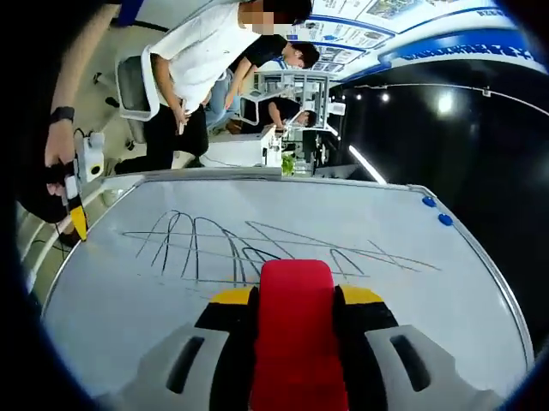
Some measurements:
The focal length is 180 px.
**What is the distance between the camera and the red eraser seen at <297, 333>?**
8.1 centimeters or so.

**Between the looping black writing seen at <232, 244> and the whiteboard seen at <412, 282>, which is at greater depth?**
I think the looping black writing.

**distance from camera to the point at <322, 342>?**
7.6 centimeters from the camera.

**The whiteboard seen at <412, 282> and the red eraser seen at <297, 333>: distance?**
Best guess: 11.4 centimeters.

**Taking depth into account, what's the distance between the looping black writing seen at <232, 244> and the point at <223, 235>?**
Straight line: 1.8 centimeters.

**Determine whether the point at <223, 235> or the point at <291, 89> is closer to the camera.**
The closer one is the point at <223, 235>.

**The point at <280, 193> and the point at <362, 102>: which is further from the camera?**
The point at <362, 102> is the more distant one.

